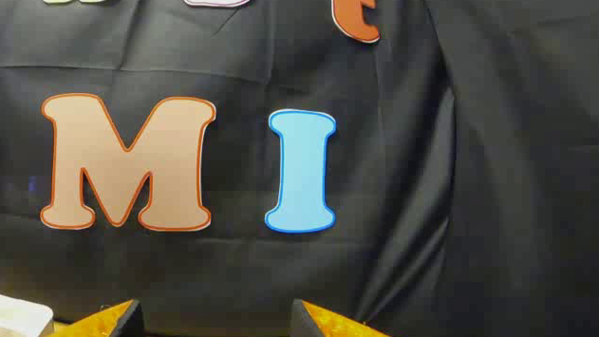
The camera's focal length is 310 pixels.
[request] Quick one: depth of point (221, 273)? I need it in inches.
[reply] 23.4 inches
[request] For the log: distance between point (221, 273) and point (270, 192)? I need it in inches.
[reply] 8.9 inches
[request] Distance of point (424, 219) relative to point (397, 157)? I need it in inches.
[reply] 8.0 inches
[request] Which is nearer to the camera, would you say: point (397, 157) or point (327, 242)?
[reply] point (327, 242)
[request] Depth estimate for point (347, 256), please. I need it in inches.
[reply] 27.5 inches
[request] What depth does the camera see point (291, 271) at? I need it in inches.
[reply] 25.5 inches
[request] which one is more distant point (270, 192) or point (424, 219)
[reply] point (424, 219)
